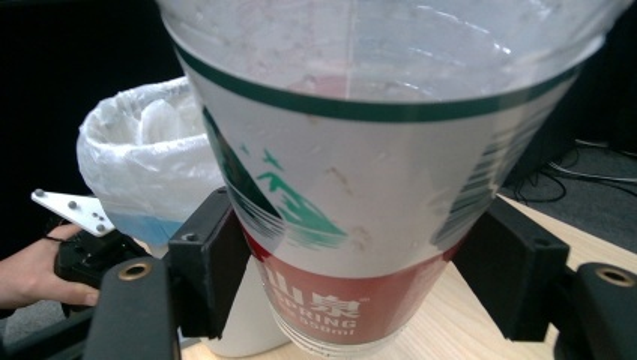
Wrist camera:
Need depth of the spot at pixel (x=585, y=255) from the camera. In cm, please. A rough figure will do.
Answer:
39 cm
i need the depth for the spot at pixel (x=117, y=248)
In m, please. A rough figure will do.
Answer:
0.37 m
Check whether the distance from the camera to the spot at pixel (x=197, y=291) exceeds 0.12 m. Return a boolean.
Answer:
false
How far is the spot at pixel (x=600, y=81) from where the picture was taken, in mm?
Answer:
1729 mm
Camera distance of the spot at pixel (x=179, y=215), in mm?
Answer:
206 mm
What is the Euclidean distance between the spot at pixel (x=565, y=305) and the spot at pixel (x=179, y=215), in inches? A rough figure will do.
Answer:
8 in
